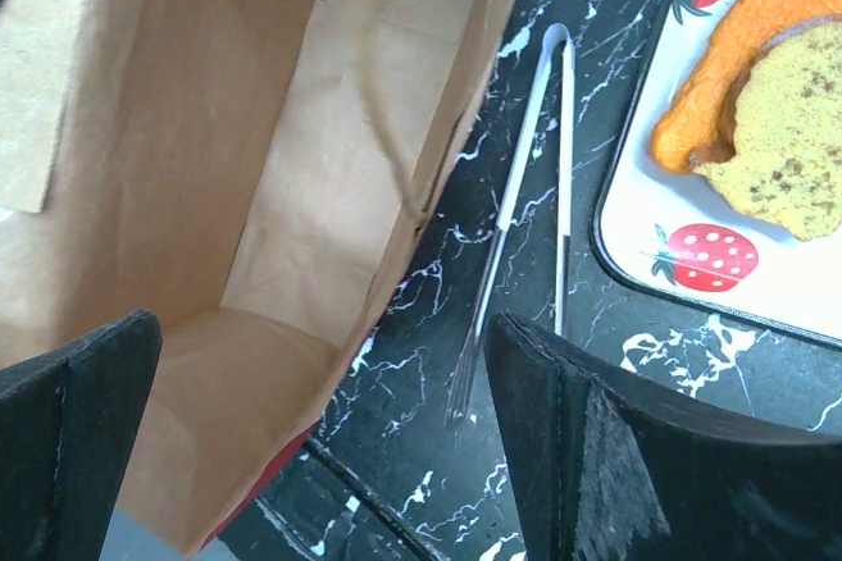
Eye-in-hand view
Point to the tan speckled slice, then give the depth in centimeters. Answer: (820, 126), 29 centimeters
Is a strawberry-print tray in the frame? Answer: Yes
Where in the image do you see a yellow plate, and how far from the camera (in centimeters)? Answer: No yellow plate in view, so I can't say.
